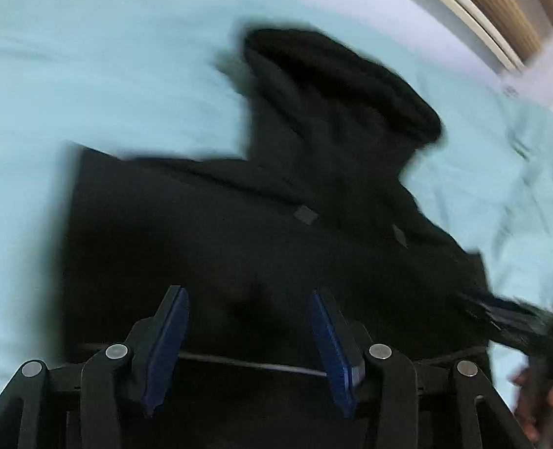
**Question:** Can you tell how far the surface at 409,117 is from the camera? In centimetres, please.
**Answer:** approx. 36.0 centimetres

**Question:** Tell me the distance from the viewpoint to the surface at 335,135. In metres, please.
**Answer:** approx. 0.350 metres

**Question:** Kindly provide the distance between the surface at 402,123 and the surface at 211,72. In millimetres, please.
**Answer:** approx. 259 millimetres

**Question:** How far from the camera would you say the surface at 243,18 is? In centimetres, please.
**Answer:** approx. 37.4 centimetres

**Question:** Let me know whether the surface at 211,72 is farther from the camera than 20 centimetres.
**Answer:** yep

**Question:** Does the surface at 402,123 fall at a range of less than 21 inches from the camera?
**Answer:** yep

